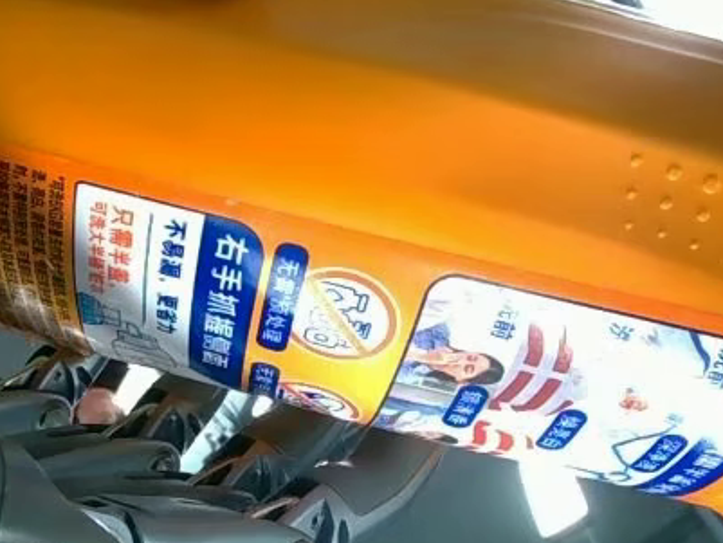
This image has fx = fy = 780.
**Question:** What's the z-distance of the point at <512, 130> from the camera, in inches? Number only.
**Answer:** 4.7

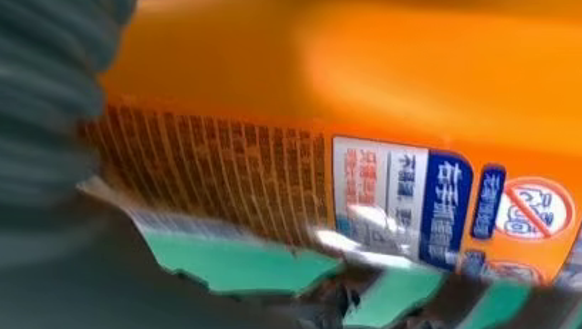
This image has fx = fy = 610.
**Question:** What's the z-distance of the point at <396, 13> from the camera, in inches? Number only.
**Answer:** 4.3

